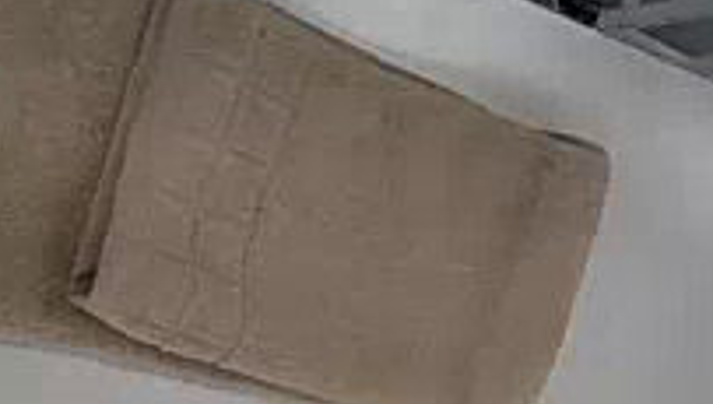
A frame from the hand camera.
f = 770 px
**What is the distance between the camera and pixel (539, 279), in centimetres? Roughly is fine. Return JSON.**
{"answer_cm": 44}

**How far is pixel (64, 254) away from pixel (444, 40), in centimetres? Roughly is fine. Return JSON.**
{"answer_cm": 23}

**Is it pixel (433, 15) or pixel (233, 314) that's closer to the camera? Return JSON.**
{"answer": "pixel (233, 314)"}

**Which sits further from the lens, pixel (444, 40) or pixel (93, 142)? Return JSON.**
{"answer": "pixel (444, 40)"}

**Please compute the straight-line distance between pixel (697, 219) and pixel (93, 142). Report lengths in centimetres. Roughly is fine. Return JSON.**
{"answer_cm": 41}

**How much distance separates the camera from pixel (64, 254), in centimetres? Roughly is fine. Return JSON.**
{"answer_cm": 31}

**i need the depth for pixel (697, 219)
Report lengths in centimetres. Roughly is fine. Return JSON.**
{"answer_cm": 54}

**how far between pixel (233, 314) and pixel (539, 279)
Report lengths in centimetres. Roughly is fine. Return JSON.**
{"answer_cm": 18}

